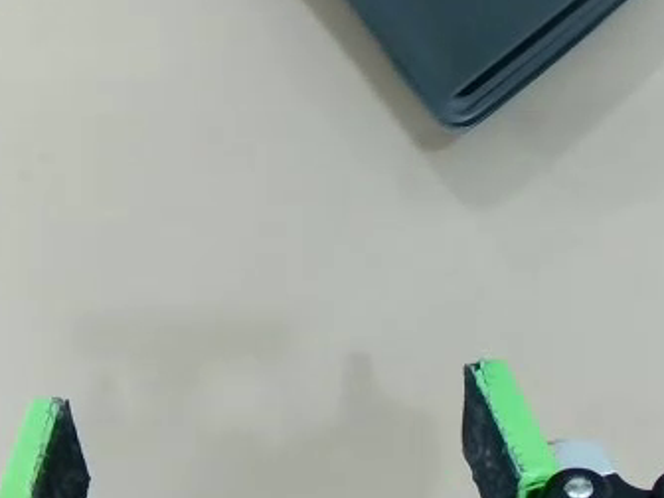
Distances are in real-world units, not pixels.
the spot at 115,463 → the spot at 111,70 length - 15 centimeters.
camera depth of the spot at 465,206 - 27 centimeters.
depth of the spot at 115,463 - 26 centimeters.
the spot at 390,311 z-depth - 27 centimeters.
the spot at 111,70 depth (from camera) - 27 centimeters.
